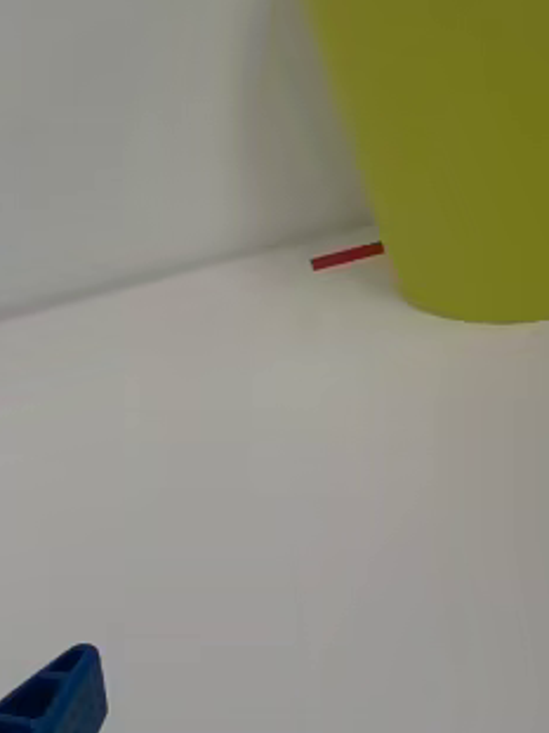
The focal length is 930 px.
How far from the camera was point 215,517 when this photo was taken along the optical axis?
0.379 metres

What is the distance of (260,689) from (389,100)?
259mm

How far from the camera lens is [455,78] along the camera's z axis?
39.2 centimetres

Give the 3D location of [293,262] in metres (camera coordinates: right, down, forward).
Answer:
(0.013, -0.065, 0.588)

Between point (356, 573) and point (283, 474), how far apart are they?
0.076 m

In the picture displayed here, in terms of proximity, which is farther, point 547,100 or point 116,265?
point 116,265

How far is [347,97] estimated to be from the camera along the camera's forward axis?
44.2 cm

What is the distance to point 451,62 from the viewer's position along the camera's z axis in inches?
15.25

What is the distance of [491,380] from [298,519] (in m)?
0.115

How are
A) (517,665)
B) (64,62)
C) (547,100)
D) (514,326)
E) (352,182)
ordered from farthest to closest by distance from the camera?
(352,182), (64,62), (514,326), (547,100), (517,665)

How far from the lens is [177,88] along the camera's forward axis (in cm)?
56.3

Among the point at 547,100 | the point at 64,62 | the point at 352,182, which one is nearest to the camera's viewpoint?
the point at 547,100

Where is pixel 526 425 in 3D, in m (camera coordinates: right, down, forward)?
(0.105, 0.024, 0.376)

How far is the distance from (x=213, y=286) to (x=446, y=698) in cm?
36.4

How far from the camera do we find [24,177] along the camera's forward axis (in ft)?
1.932

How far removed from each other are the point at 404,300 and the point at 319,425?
0.385ft

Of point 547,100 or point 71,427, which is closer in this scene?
point 547,100

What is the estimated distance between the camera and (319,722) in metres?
0.274

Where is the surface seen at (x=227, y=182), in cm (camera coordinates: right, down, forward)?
(-2.8, -11.5, 59.2)

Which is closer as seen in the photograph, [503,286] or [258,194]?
[503,286]

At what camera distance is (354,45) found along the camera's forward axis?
0.410 metres

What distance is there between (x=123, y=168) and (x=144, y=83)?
0.054 m

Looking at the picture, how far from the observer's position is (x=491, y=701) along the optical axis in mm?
262
